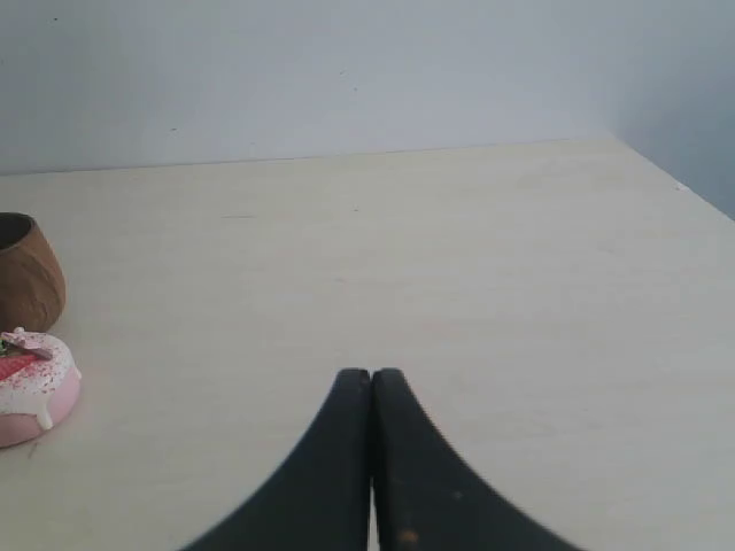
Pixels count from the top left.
<question>Check the distance from my fingertips to the pink cake toy at (39, 373). In cm, please. Digits only.</question>
<answer>27.5</answer>
